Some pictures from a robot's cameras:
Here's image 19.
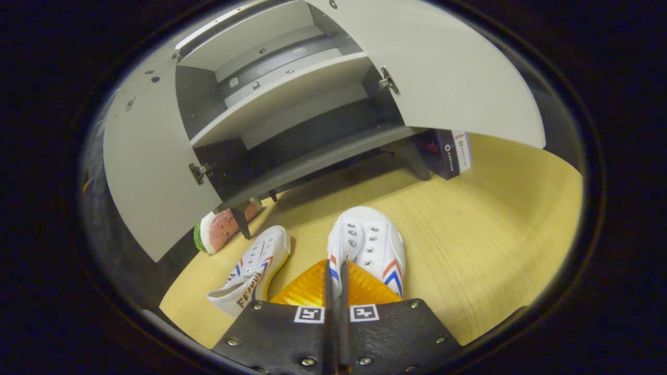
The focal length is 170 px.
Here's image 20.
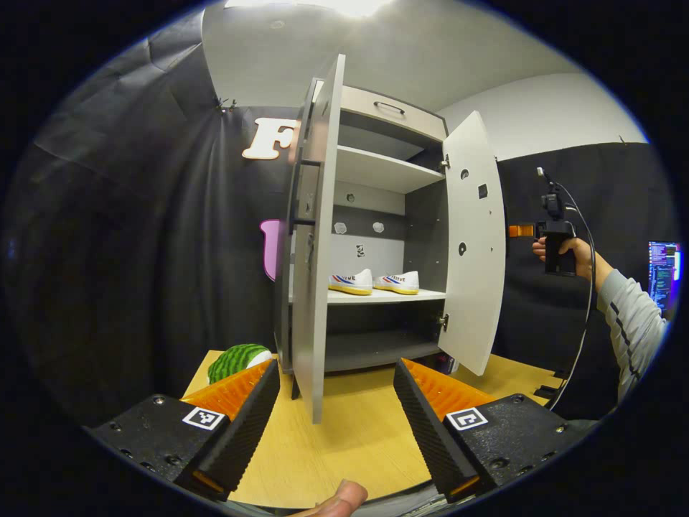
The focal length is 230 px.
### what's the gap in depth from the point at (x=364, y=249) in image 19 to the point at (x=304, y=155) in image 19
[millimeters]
339 mm

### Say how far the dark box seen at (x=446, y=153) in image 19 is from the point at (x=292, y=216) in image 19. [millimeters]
381 mm

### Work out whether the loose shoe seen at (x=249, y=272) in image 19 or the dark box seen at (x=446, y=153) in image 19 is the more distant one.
the dark box

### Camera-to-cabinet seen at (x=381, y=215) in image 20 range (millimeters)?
895 mm

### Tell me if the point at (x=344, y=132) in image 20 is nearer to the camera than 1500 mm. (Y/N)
Y

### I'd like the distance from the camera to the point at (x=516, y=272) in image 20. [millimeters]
959 mm

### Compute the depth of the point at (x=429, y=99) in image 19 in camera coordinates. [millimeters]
154 mm

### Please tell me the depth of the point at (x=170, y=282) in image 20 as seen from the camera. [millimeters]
673 mm

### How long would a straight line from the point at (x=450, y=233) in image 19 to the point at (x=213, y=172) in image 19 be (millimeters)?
514 mm

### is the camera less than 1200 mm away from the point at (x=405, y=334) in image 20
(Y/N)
Y

